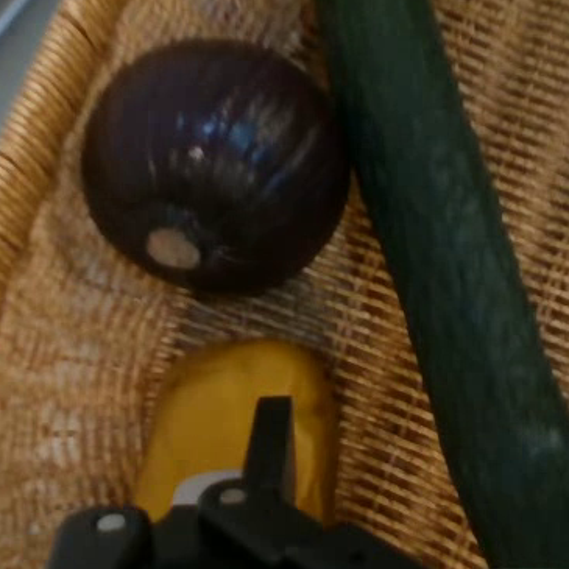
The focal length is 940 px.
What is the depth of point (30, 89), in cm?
27.8
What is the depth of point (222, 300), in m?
0.33
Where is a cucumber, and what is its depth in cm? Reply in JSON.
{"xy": [448, 245], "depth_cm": 26.3}
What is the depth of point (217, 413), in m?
0.27
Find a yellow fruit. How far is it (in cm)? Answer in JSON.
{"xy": [233, 424], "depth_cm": 26.3}
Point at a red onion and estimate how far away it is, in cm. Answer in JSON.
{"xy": [215, 167], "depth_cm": 26.5}
